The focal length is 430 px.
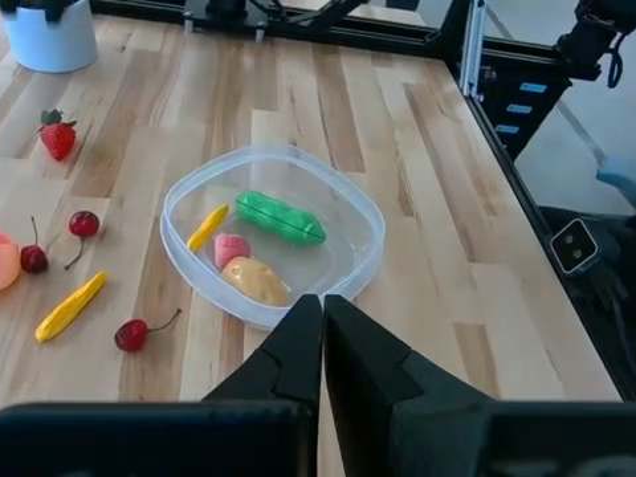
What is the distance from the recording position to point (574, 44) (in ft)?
2.413

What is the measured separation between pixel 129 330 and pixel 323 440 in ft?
0.534

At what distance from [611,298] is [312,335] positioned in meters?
0.433

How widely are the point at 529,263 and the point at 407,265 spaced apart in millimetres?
137

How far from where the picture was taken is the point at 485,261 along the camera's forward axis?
0.446 metres

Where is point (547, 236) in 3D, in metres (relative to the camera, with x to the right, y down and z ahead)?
(0.249, -0.002, 0.481)

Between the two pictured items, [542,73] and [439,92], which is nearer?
[439,92]

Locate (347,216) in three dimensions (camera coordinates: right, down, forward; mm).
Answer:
(30, -22, 447)

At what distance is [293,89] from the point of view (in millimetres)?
585

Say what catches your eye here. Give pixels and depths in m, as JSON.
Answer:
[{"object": "tan potato", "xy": [257, 280], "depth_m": 0.346}, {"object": "green pepper", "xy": [280, 217], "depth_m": 0.391}]

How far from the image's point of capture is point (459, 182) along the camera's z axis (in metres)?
0.523

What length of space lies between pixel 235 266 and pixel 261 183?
0.441 ft

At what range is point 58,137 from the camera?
407 millimetres

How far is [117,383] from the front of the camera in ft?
0.970

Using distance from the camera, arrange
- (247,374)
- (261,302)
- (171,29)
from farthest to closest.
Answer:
(171,29) > (261,302) > (247,374)

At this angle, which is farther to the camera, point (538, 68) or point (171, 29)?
point (538, 68)

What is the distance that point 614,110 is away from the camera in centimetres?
253.5

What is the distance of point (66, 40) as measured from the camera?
491 mm
